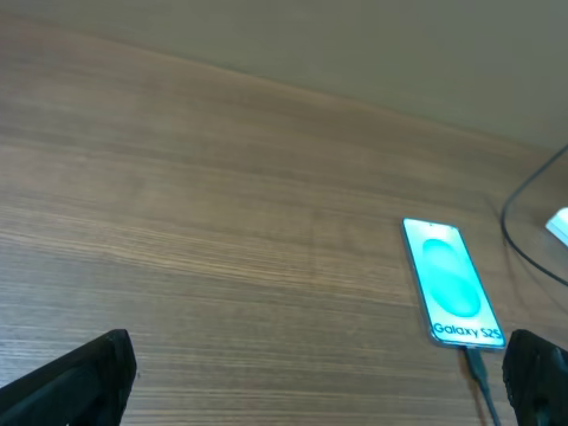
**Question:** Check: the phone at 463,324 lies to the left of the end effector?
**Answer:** No.

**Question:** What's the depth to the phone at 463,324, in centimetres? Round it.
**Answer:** 33 centimetres.

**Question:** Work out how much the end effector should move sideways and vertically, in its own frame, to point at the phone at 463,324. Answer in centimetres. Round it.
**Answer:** Right by 12 centimetres, down by 16 centimetres.

